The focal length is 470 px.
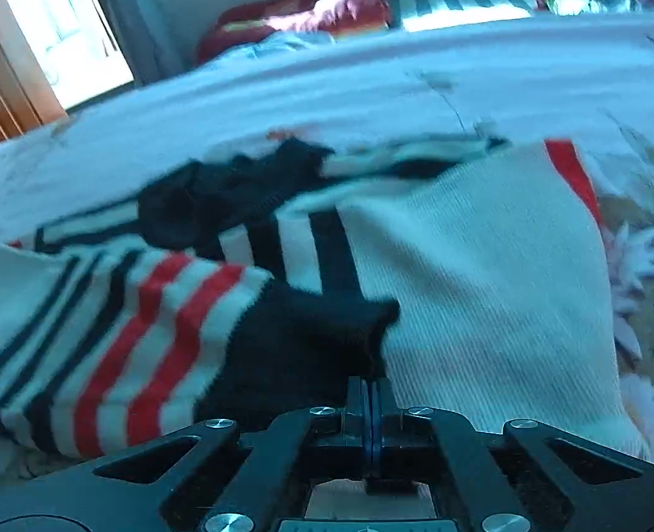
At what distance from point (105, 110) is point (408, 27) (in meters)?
1.038

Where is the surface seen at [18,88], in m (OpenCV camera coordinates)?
(-1.743, -0.983, 2.088)

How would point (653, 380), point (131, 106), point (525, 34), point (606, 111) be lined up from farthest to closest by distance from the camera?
point (131, 106) > point (525, 34) > point (606, 111) > point (653, 380)

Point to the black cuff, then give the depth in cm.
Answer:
(306,345), 20.1 cm

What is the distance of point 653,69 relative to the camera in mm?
306

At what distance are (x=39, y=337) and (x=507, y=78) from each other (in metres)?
0.405

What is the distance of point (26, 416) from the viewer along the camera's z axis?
224 mm

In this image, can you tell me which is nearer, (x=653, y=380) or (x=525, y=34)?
(x=653, y=380)

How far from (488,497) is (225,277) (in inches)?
7.92

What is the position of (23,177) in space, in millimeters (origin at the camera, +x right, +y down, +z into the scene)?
(-407, -117, 526)

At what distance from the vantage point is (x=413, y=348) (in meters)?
0.198

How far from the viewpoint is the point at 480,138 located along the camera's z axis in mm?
290

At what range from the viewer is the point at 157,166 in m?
0.412

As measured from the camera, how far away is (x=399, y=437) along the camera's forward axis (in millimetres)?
96

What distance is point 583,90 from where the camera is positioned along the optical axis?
1.018 feet

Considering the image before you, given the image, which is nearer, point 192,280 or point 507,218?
point 507,218

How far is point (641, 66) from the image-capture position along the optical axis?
1.029 feet

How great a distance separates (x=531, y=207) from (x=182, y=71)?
198.4 centimetres
